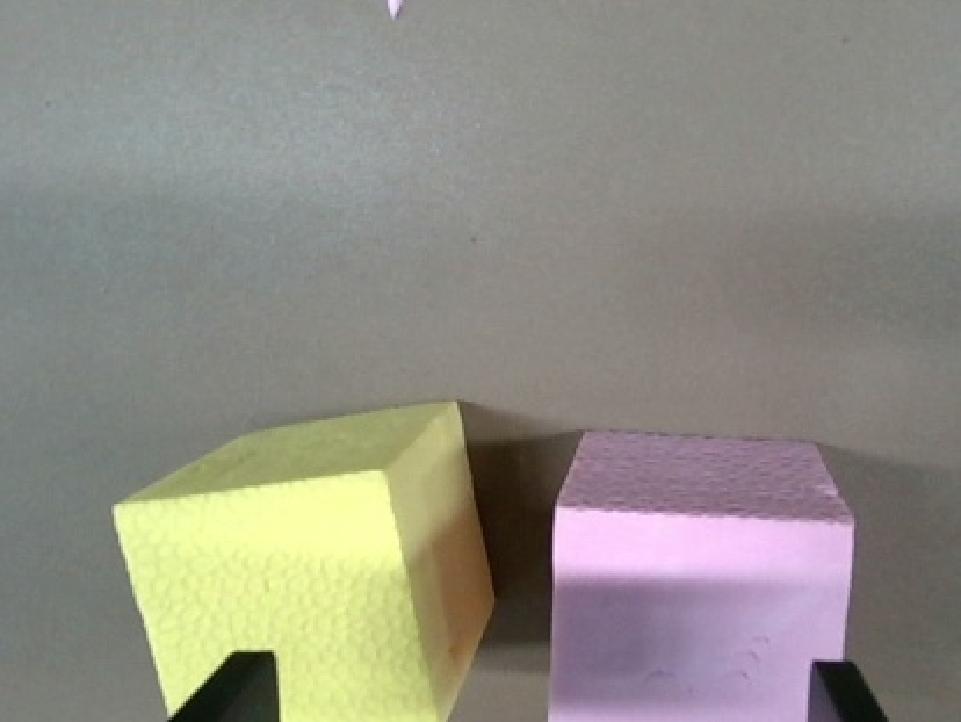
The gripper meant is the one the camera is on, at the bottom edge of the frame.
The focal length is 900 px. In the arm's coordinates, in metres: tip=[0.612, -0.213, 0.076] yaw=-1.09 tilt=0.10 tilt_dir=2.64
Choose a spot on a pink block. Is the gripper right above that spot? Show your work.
Pink block: at (699, 614)
Where the gripper would land: (560, 650)
Gap right in the image ≈ 0.029 m
Gap up in the image ≈ 0.008 m
Image right, in the arm's axes = (cos(yaw), sin(yaw)) = (cos(-1.09), sin(-1.09)) = (0.462, -0.887)
Image up, in the arm's axes = (-sin(yaw), cos(yaw)) = (0.887, 0.462)
Move = gap right × image right + gap up × image up = 0.029 × (0.462, -0.887) + 0.008 × (0.887, 0.462) = (0.020, -0.022) m
New position = tip + move = (0.612, -0.213) + (0.020, -0.022) = (0.632, -0.235) m
Length of the move = √(0.020² + (-0.022)²) = 0.030 m
Lined up (within 0.02 m)? 0.030 ≥ 0.02, so no
